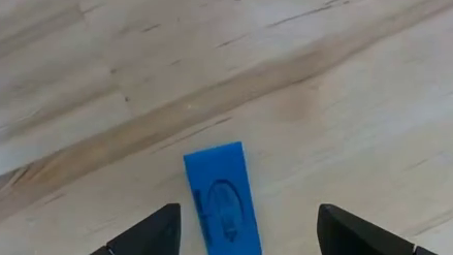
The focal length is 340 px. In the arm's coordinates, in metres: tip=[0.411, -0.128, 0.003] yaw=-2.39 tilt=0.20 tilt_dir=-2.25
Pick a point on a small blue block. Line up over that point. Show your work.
Small blue block: at (216, 168)
Where the gripper would land: (249, 208)
Error right in the image ≈ -0.013 m
Error up in the image ≈ 0.016 m
Image right, in the arm's axes = (cos(yaw), sin(yaw)) = (cos(-2.39), sin(-2.39)) = (-0.731, -0.683)
Image up, in the arm's axes = (-sin(yaw), cos(yaw)) = (0.683, -0.731)
Move = error right × image right + error up × image up = -0.013 × (-0.731, -0.683) + 0.016 × (0.683, -0.731) = (0.020, -0.003) m
Target = tip + move = (0.411, -0.128) + (0.020, -0.003) = (0.431, -0.131) m
Length of the move = √(0.020² + (-0.003)²) = 0.02022 m
Already lined up (within 0.02 m)? 0.02022 ≥ 0.02, so no
